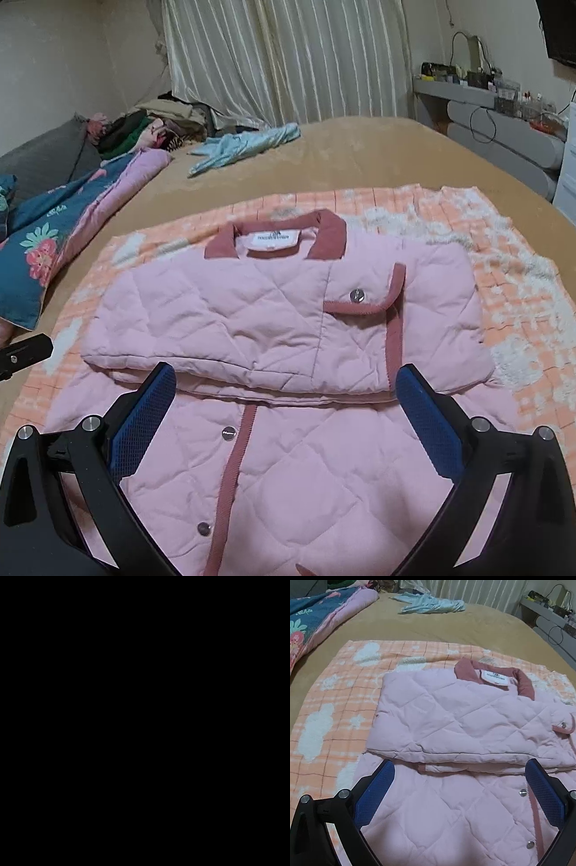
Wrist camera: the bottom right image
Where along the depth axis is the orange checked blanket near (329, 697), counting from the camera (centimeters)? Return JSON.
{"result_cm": 34.1}
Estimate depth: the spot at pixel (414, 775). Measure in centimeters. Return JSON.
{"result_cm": 23.0}
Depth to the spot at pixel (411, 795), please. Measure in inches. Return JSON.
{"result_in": 8.2}
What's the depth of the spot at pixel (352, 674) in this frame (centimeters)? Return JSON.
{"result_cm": 39.0}
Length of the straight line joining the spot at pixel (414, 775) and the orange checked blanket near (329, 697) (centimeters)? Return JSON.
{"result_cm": 29.6}
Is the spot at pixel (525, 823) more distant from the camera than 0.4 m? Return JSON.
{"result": false}
